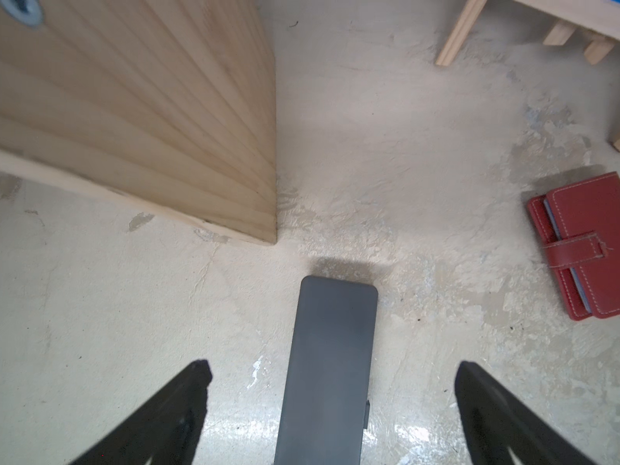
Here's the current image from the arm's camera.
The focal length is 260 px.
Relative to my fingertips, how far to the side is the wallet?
Looks like 22.4 centimetres right.

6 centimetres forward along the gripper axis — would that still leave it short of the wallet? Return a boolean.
true

